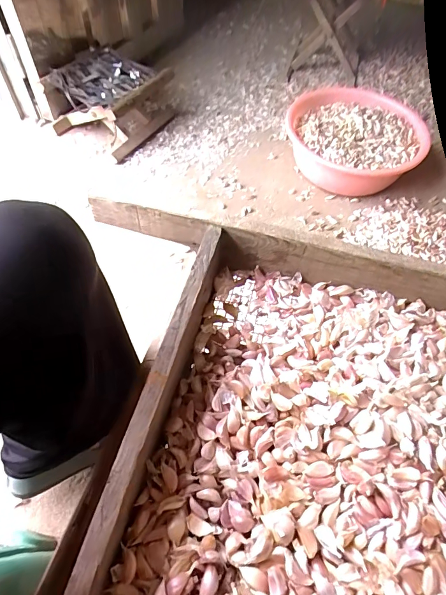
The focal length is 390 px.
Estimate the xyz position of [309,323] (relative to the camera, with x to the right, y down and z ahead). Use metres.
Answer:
(0.095, 0.029, 0.427)

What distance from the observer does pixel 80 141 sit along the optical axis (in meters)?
1.057

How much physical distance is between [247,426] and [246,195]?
782 millimetres

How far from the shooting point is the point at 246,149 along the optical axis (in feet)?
3.736

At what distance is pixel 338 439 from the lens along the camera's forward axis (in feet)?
1.148

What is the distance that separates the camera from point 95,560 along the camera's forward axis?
25.6 centimetres

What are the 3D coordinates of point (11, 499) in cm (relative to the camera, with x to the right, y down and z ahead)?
(-33.2, 31.7, 60.8)

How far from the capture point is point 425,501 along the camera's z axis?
0.318m

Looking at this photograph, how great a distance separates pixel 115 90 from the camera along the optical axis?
100.9 centimetres

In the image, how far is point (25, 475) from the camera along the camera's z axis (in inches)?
21.40

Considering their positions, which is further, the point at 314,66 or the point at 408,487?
the point at 314,66

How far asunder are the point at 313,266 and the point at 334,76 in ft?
4.305

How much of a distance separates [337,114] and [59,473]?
1.071m

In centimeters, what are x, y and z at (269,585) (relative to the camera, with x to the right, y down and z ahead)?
(3.5, 21.7, 29.2)

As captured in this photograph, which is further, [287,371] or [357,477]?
[287,371]

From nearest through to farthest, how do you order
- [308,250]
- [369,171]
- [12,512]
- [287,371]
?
[287,371] → [308,250] → [12,512] → [369,171]

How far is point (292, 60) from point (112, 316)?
1.396 m

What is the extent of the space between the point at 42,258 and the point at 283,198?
0.819m

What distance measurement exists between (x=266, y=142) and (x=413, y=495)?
3.528 feet

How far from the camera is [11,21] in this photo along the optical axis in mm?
843

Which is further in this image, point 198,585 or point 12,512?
point 12,512

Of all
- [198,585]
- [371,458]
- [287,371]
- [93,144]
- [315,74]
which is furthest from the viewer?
[315,74]

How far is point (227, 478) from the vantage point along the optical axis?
346mm
